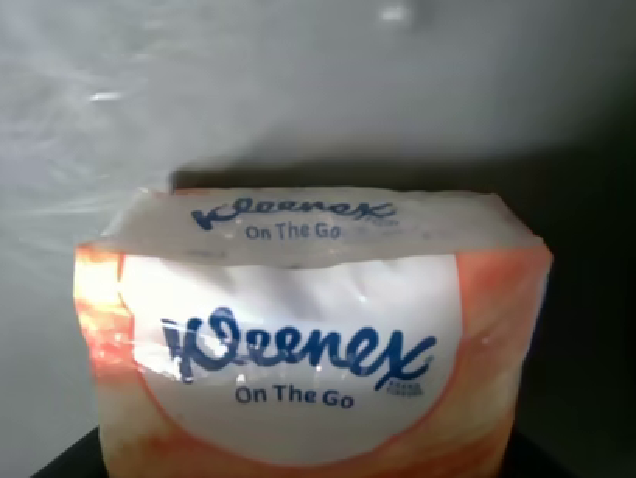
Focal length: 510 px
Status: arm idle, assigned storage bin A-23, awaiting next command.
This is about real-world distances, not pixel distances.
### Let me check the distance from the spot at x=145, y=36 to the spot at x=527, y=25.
~54 millimeters

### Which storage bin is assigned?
The assigned storage bin is A-23.

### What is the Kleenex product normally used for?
It is normally used for wiping your nose, face or hands.

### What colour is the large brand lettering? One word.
Blue

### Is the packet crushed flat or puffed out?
Puffed out

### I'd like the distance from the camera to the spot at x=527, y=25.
~70 millimeters

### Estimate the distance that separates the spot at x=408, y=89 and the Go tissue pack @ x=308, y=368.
~42 millimeters

